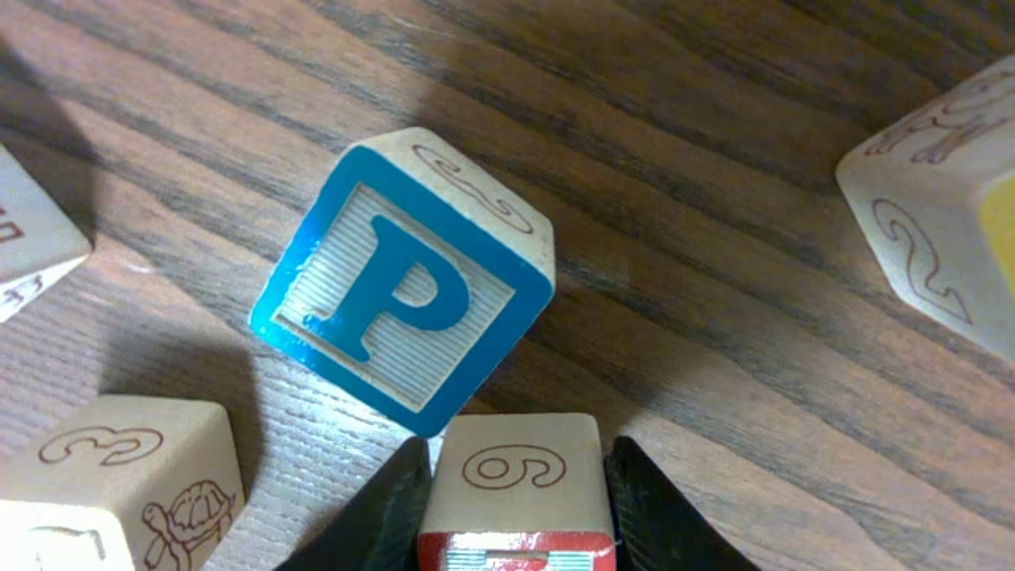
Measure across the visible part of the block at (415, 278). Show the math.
True size ≈ 2.9 cm
Edges: (310, 212), (515, 341)
Apparent size = sqrt((515 - 310)^2 + (341 - 212)^2) = 242 px
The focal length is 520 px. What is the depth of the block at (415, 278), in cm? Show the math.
Distance from the camera = focal length * true size / apparent size = 520 * 2.9 / 242 = 6.2 cm
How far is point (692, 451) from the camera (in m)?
0.10
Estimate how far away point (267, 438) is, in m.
0.11
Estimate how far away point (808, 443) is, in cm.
10.2
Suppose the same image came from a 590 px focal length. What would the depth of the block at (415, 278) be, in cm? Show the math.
Distance from the camera = focal length * true size / apparent size = 590 * 2.9 / 242 = 7.1 cm
